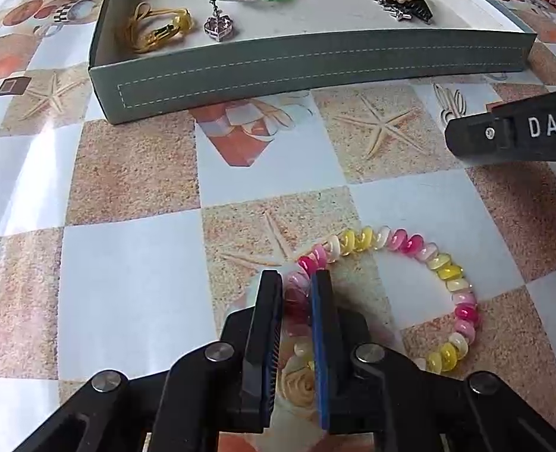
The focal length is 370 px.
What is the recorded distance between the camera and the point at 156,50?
0.684 ft

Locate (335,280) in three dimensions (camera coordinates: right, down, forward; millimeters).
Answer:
(21, 21, 136)

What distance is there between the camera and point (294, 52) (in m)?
0.167

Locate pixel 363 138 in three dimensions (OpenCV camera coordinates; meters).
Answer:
(0.042, -0.043, 0.174)

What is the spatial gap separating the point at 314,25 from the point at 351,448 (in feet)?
0.792

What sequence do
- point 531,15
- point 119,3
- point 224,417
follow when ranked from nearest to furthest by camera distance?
1. point 224,417
2. point 119,3
3. point 531,15

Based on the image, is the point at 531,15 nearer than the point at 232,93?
No

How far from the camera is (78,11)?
247 mm

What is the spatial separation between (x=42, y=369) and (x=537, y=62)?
0.384m

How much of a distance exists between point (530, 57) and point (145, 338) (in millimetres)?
339

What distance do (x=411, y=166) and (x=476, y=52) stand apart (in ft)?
0.356

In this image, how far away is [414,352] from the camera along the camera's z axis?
0.396 ft

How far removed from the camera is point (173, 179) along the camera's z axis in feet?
0.520

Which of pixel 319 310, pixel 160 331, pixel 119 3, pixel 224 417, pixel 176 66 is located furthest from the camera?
pixel 119 3

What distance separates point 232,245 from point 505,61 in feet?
0.744

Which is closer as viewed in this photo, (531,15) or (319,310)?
(319,310)

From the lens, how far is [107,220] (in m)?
0.147

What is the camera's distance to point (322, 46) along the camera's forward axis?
167 mm

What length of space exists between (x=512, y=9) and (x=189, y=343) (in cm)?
42.9

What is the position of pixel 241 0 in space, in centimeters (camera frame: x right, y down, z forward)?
(-3.0, -17.1, 24.2)

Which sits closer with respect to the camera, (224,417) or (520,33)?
(224,417)

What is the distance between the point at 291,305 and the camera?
0.130 meters

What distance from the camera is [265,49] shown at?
16.1 cm
